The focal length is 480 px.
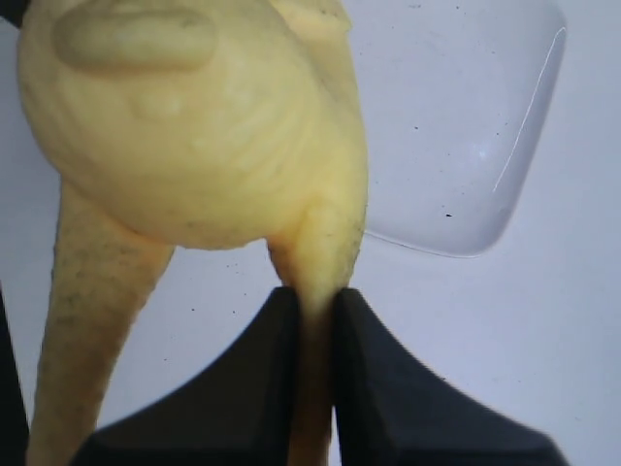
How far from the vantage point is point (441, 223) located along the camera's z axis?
35.2 cm

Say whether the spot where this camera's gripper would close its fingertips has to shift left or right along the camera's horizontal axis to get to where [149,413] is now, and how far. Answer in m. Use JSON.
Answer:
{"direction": "left", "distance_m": 0.022}

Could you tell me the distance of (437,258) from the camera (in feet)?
1.148

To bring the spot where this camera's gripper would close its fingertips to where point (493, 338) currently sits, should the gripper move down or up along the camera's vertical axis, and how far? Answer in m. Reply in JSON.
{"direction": "down", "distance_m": 0.055}

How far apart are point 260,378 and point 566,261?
13.62 inches

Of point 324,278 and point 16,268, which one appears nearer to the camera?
point 324,278

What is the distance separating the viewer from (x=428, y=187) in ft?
1.169

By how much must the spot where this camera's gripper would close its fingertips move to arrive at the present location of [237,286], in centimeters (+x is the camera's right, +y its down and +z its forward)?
(-5.2, 1.7, 21.2)

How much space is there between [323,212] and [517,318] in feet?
0.946

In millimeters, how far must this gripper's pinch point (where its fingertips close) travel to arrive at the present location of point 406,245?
237

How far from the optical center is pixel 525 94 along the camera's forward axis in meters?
0.379

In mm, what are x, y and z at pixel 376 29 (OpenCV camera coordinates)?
(53, -145, 377)

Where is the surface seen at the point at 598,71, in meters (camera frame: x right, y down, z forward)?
(0.234, -0.115, 0.391)

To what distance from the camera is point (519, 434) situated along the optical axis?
0.057 metres

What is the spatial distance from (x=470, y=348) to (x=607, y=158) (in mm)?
186

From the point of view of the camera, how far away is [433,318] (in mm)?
341

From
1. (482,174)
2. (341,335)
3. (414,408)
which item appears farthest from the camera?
(482,174)

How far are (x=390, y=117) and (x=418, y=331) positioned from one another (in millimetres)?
159

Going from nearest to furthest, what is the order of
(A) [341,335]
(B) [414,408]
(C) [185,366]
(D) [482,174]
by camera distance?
1. (B) [414,408]
2. (A) [341,335]
3. (C) [185,366]
4. (D) [482,174]

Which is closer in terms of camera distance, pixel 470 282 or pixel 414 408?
pixel 414 408

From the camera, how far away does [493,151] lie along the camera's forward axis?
367mm

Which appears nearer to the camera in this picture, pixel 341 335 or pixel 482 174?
pixel 341 335

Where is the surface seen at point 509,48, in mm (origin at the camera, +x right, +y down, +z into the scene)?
(160, -133, 385)

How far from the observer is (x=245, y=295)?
33.2 cm

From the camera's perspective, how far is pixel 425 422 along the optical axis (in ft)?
0.198

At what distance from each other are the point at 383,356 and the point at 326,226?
3.6cm

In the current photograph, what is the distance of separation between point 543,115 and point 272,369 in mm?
371
